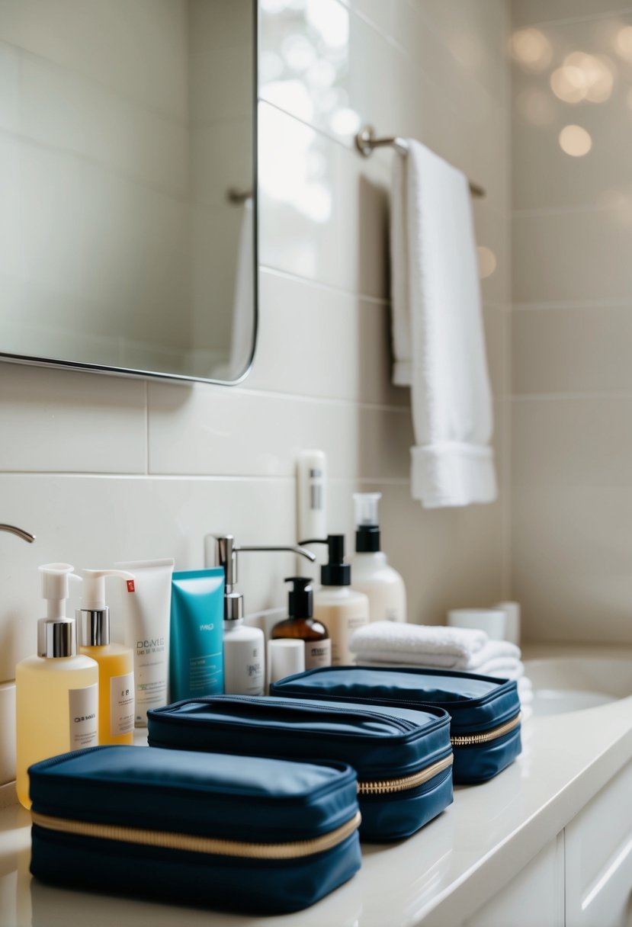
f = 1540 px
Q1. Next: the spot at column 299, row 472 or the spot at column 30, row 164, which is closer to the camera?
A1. spot at column 30, row 164

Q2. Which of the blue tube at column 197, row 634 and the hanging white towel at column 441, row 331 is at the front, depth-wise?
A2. blue tube

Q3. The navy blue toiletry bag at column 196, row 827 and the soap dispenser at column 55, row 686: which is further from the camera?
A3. soap dispenser

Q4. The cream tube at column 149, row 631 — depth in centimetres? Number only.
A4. 132

